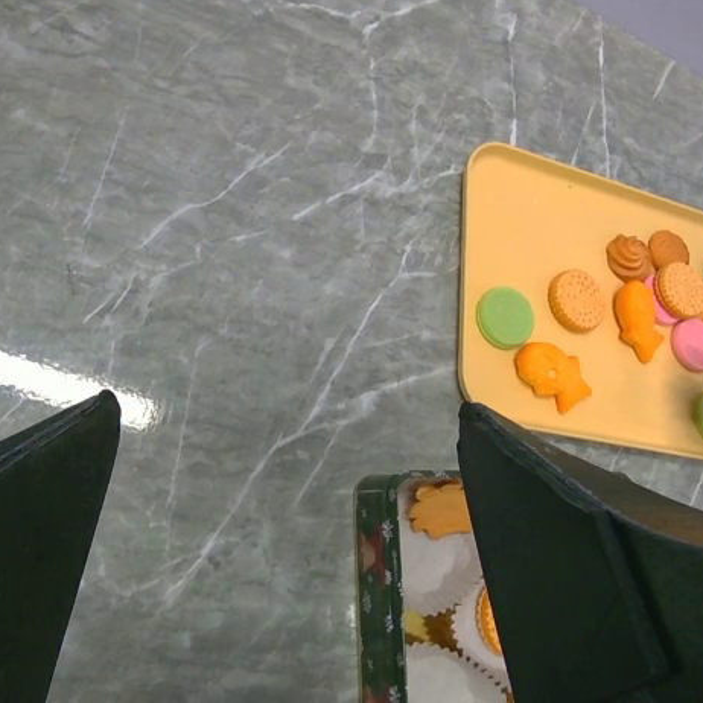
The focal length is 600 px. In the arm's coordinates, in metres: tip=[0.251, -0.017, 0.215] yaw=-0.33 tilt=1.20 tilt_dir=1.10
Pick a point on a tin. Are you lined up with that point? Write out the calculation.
Tin: pixel (373, 582)
Spot straight below the gripper: (171, 472)
Gap right in the image ≈ 0.111 m
Gap up in the image ≈ -0.057 m
Image right, in the arm's axes = (cos(yaw), sin(yaw)) = (cos(-0.33), sin(-0.33)) = (0.946, -0.324)
Image up, in the arm's axes = (-sin(yaw), cos(yaw)) = (0.324, 0.946)
Move = gap right × image right + gap up × image up = 0.111 × (0.946, -0.324) + (-0.057) × (0.324, 0.946) = (0.087, -0.090) m
Goal = tip + move = (0.251, -0.017) + (0.087, -0.090) = (0.338, -0.107) m
Distance to move = √(0.087² + (-0.090)²) = 0.125 m
Lined up (within 0.02 m)? 0.125 ≥ 0.02, so no
